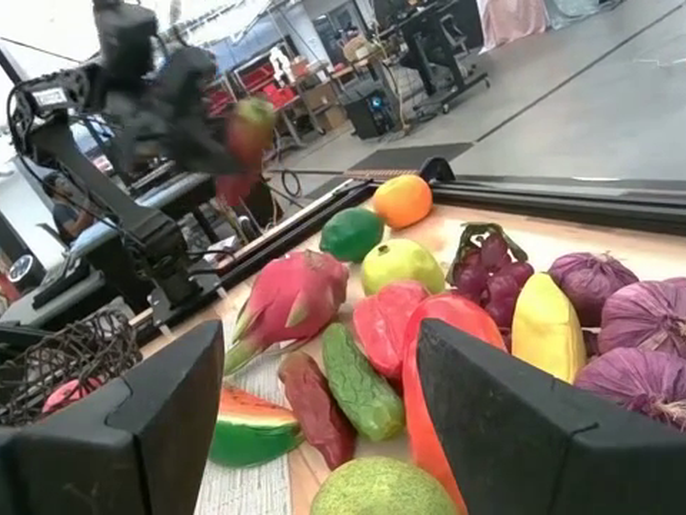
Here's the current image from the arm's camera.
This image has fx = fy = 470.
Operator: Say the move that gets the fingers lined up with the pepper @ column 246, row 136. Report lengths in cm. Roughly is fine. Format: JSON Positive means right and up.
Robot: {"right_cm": -4, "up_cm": 1}
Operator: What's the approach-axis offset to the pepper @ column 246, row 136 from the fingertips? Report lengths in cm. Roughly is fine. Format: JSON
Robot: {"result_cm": 40}
